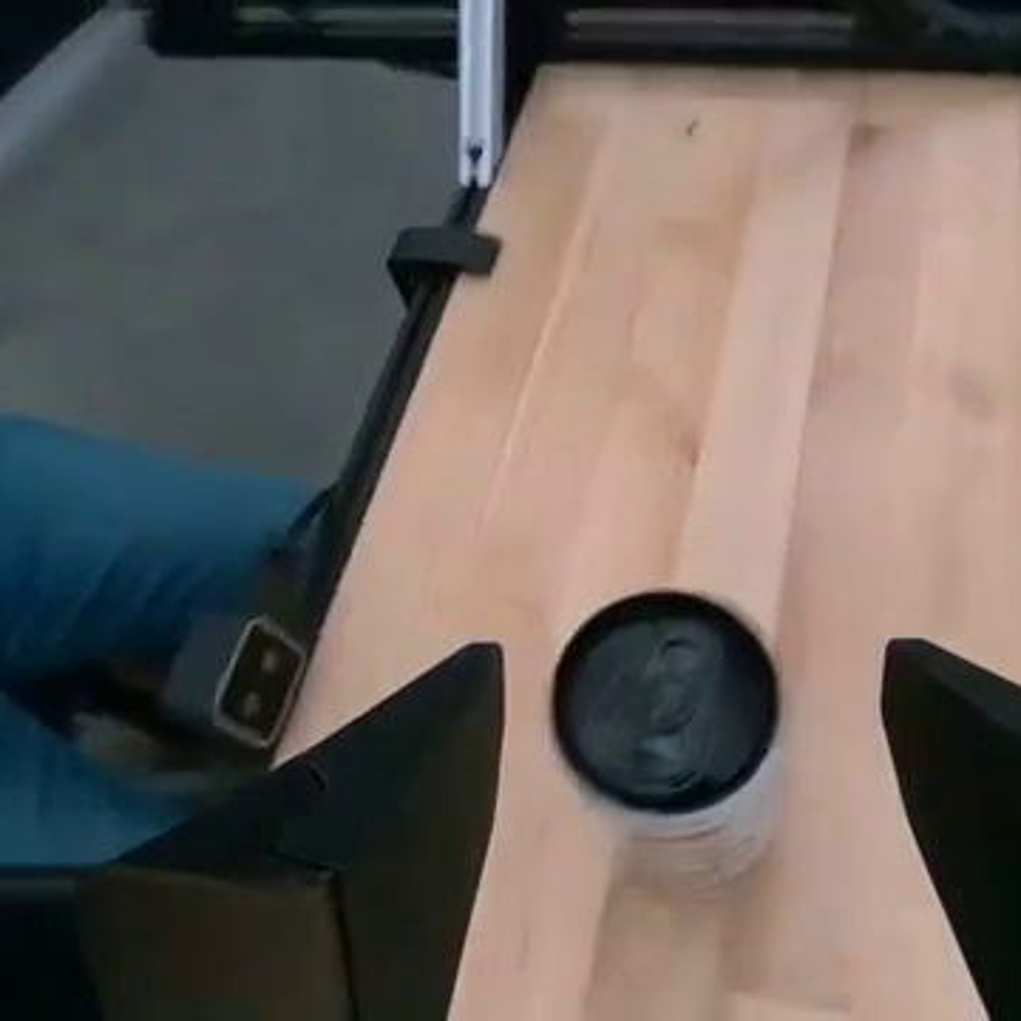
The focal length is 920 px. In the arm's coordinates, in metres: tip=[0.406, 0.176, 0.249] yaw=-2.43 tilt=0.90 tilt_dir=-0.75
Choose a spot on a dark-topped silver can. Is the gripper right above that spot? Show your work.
Dark-topped silver can: pixel (667, 738)
Where the gripper would land: (747, 930)
Error right in the picture ≈ -0.013 m
Error up in the picture ≈ 0.025 m
Picture right, in the arm's axes = (cos(yaw), sin(yaw)) = (cos(-2.43), sin(-2.43)) = (-0.757, -0.653)
Picture up, in the arm's axes = (-sin(yaw), cos(yaw)) = (0.653, -0.757)
Move = error right × picture right + error up × picture up = -0.013 × (-0.757, -0.653) + 0.025 × (0.653, -0.757) = (0.026, -0.010) m
New position = tip + move = (0.406, 0.176) + (0.026, -0.010) = (0.432, 0.166) m
Length of the move = √(0.026² + (-0.010)²) = 0.028 m
Lined up (within 0.02 m)? 0.028 ≥ 0.02, so no
